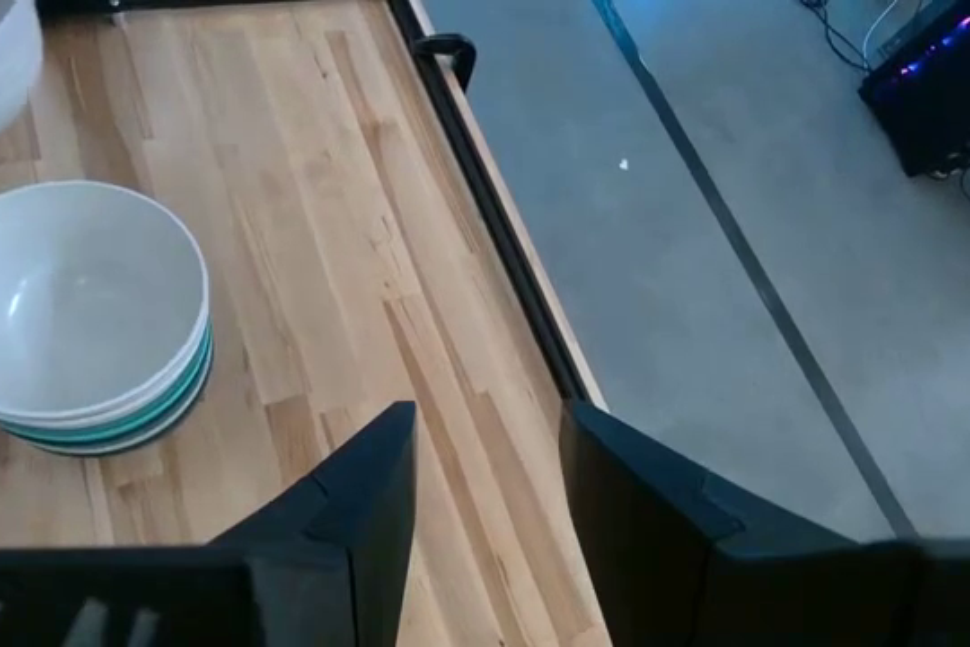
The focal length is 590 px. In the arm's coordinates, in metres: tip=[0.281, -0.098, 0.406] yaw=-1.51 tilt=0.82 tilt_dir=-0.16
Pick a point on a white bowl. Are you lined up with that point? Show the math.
White bowl: pixel (60, 286)
Going straight down, the gripper lands at: (333, 560)
Error right in the image ≈ -0.201 m
Error up in the image ≈ 0.156 m
Image right, in the arm's axes = (cos(yaw), sin(yaw)) = (cos(-1.51), sin(-1.51)) = (0.061, -0.998)
Image up, in the arm's axes = (-sin(yaw), cos(yaw)) = (0.998, 0.061)
Move = error right × image right + error up × image up = -0.201 × (0.061, -0.998) + 0.156 × (0.998, 0.061) = (0.143, 0.210) m
New position = tip + move = (0.281, -0.098) + (0.143, 0.210) = (0.424, 0.112) m
Distance to move = √(0.143² + 0.210²) = 0.254 m
Lined up (within 0.02 m)? 0.254 ≥ 0.02, so no
